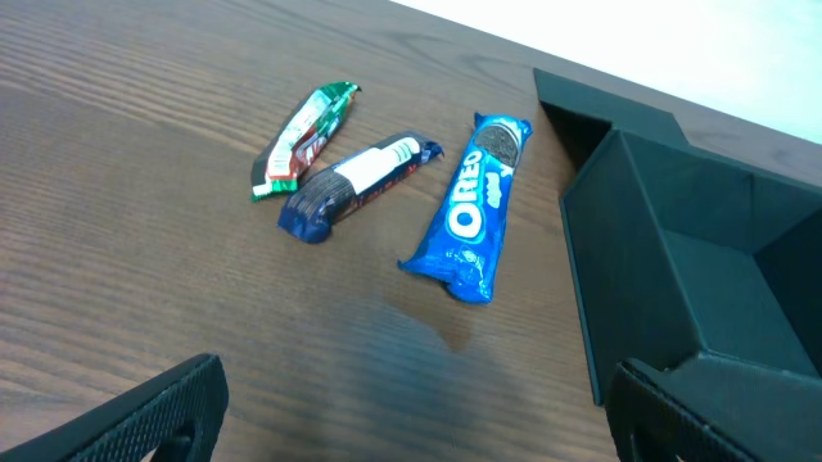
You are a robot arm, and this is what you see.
| distance from fingertips to the blue Oreo packet at x=455, y=258 (inches) | 6.1 |
| the green packet at x=287, y=158 side-to-side offset (inches; count right as positive) | -3.2 |
| the green packet at x=287, y=158 camera distance (inches) | 10.6 |
